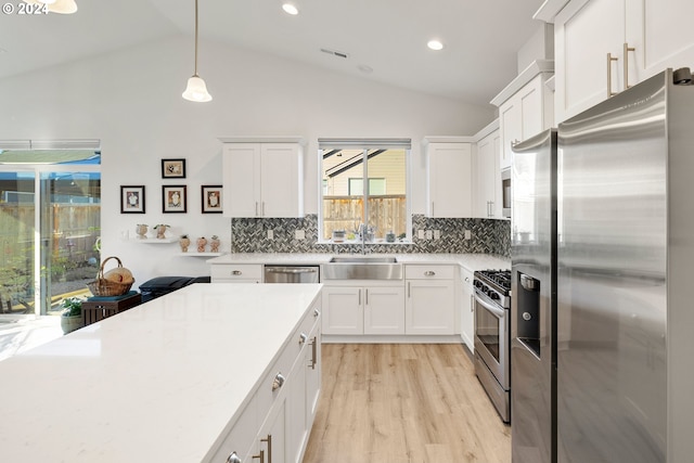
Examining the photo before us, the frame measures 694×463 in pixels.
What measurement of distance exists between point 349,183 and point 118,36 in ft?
10.3

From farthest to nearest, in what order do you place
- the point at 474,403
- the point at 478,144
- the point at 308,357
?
the point at 478,144, the point at 474,403, the point at 308,357

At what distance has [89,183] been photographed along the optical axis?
487cm

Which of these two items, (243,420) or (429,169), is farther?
(429,169)

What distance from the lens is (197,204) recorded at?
4.69 metres

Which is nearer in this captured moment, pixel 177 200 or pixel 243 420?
pixel 243 420

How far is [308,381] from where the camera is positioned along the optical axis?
2.04 meters

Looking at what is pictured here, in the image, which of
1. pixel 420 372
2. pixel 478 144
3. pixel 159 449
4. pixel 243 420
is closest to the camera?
pixel 159 449

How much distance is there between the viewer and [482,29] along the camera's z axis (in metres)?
2.84

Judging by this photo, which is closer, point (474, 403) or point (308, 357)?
point (308, 357)

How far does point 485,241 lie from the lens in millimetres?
4531

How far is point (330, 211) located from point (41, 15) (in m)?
3.43

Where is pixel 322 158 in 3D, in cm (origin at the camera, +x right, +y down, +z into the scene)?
(-30, -91, 471)

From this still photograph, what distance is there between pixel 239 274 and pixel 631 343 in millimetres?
3477

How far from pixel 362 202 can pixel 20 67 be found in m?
4.43

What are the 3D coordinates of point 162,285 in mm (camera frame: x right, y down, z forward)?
(-2070, 607, 4230)

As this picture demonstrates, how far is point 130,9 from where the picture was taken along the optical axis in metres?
3.86

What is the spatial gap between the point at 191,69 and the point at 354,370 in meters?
3.99

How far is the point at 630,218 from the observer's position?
3.40ft

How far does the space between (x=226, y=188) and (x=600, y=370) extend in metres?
3.83

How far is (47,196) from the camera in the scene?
4965 mm

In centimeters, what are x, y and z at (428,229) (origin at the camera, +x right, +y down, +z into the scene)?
(100, -3, 461)

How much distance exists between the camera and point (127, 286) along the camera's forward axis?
365 centimetres
